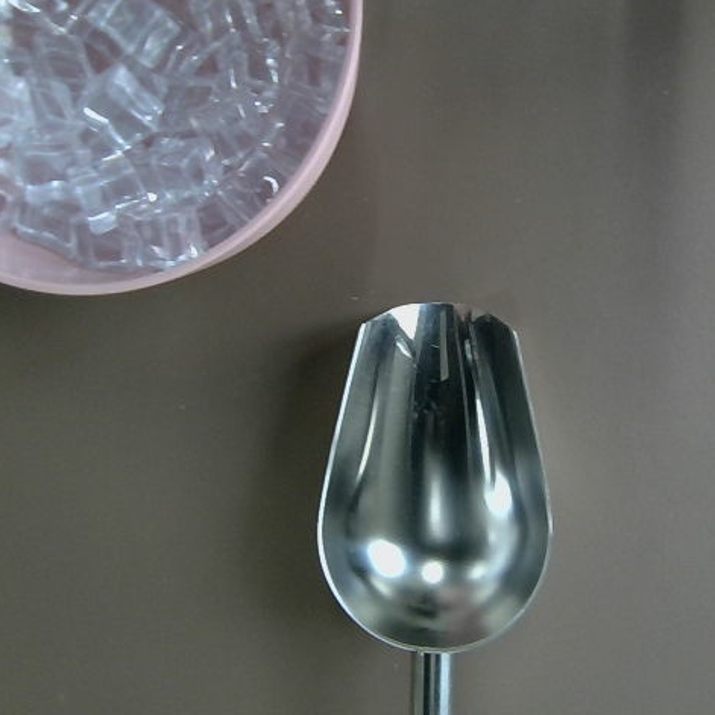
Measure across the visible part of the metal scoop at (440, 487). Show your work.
Physical size: about 14.6 cm
Edges: (413, 652), (470, 311)
Size in pixels = sqrt((470 - 413)^2 + (652 - 311)^2) = 346 px
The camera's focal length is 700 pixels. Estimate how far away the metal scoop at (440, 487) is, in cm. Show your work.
Distance = focal length * physical size / size in pixels = 700 * 14.6 / 346 = 29.5 cm
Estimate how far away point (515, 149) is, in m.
0.324
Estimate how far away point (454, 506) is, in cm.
30.5
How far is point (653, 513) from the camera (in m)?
0.322
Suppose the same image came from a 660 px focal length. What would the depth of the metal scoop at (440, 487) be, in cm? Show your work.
Distance = focal length * physical size / size in pixels = 660 * 14.6 / 346 = 27.8 cm
